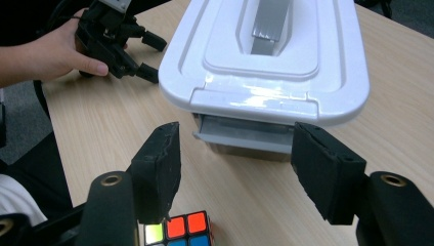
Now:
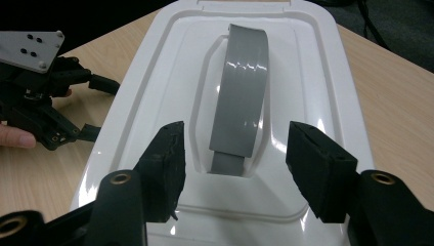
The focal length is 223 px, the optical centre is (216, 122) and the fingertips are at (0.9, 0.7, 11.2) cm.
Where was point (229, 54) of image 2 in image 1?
out of view
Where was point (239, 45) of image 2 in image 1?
out of view
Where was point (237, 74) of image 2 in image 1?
out of view
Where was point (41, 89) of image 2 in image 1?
[114, 31]
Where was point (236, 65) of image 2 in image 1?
out of view
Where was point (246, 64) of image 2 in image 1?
out of view
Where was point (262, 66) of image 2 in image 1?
out of view
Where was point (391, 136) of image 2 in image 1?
[394, 86]
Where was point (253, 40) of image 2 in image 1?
out of view
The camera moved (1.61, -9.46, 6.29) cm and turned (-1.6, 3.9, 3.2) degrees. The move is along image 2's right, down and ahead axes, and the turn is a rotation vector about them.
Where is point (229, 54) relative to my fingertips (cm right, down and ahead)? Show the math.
Match in image 1: out of view, so can't triangulate
Depth by eye ≈ 13.2 cm
Right of the camera = (x - centre x) · depth / focal length = (229 - 216) · 13.2 / 223 = 0.8 cm
Down from the camera = (y - centre y) · depth / focal length = (54 - 122) · 13.2 / 223 = -4.0 cm
Offset = (right, down, depth) - fingertips = (0.8, -4.0, 13.2) - (0.9, 0.7, 11.2) = (-0.1, -4.7, 2.0) cm
Between the fingers? no
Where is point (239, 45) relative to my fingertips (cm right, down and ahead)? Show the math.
Match in image 1: out of view, so can't triangulate
Depth by eye ≈ 13.6 cm
Right of the camera = (x - centre x) · depth / focal length = (239 - 216) · 13.6 / 223 = 1.4 cm
Down from the camera = (y - centre y) · depth / focal length = (45 - 122) · 13.6 / 223 = -4.7 cm
Offset = (right, down, depth) - fingertips = (1.4, -4.7, 13.6) - (0.9, 0.7, 11.2) = (0.5, -5.4, 2.4) cm
Between the fingers? no
